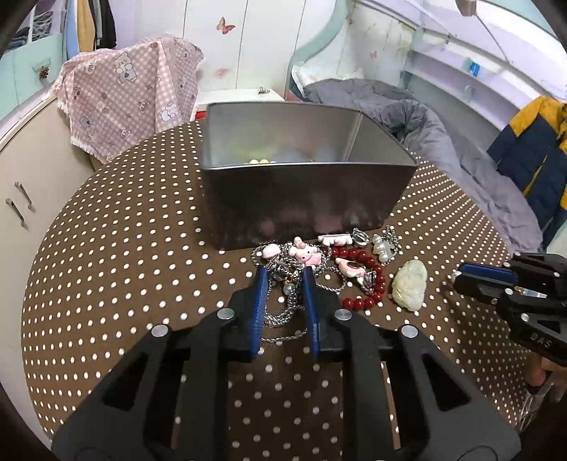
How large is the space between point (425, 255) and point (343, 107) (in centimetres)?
15.4

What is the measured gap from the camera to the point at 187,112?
3.357 ft

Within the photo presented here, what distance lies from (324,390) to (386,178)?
134 mm

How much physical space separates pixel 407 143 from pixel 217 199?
1.031 m

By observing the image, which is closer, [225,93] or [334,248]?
[334,248]

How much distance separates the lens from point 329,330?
72 mm

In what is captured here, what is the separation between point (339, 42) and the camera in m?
1.234

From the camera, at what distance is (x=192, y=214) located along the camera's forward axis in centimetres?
16.0

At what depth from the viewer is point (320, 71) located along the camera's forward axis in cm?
136.0

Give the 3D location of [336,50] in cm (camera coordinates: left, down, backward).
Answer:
(-39.8, -130.6, -129.0)

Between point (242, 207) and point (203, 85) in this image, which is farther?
point (203, 85)

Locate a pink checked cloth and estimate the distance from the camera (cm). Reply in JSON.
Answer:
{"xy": [130, 92], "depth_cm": 56.3}

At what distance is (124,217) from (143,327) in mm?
95

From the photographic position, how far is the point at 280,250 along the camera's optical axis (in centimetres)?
14.0

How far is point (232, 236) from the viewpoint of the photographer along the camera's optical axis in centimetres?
13.5

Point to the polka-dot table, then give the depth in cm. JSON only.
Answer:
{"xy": [124, 269], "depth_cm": 11.8}

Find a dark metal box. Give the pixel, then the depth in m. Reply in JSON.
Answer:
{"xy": [304, 198], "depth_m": 0.125}

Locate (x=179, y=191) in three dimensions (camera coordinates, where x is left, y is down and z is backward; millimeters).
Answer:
(91, -24, -174)

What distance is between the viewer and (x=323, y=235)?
6.12 inches

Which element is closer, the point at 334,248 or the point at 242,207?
the point at 242,207
